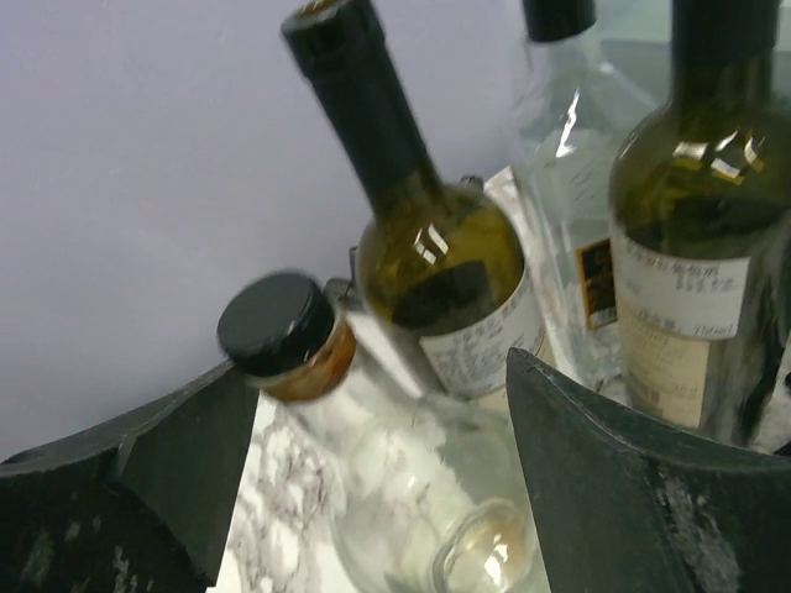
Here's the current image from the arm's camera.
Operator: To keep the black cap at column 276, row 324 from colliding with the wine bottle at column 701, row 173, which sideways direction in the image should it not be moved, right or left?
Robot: Right
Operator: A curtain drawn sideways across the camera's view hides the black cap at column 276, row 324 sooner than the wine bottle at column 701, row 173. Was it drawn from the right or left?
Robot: Left
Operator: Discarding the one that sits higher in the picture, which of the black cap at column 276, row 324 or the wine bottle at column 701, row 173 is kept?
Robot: The black cap
